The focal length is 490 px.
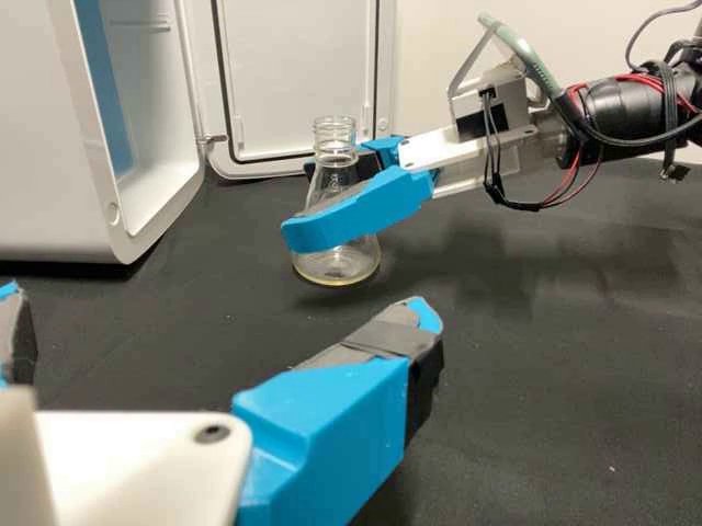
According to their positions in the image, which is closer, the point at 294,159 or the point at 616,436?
the point at 616,436

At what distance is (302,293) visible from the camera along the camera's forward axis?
30.5 cm

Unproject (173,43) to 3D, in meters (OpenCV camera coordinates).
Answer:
(-0.161, -0.205, 0.458)

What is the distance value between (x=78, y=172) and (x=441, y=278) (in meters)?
0.226

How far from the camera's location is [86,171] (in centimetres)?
27.6

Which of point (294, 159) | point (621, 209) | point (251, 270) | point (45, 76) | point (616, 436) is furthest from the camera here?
point (294, 159)

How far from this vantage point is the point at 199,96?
489mm

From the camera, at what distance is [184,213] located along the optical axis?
1.404ft

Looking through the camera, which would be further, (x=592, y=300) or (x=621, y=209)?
(x=621, y=209)

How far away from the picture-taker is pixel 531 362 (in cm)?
24.6

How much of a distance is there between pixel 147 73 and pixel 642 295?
0.447 metres

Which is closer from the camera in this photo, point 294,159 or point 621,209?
point 621,209

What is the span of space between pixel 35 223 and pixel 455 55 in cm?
58.1

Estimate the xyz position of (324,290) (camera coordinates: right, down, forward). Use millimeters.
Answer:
(-15, 16, 307)

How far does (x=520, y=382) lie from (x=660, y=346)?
3.43 inches

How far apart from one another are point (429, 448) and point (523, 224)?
0.270 meters

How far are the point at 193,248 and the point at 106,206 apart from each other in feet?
0.260

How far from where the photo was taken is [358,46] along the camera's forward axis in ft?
1.869

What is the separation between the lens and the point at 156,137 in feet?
1.606

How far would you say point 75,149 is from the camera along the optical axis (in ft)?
0.890

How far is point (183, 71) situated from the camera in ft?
1.546

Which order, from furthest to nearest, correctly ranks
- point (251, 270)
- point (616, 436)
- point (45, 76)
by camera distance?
point (251, 270) > point (45, 76) > point (616, 436)

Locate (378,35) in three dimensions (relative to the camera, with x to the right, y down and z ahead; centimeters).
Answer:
(3.6, -26.7, 57.4)
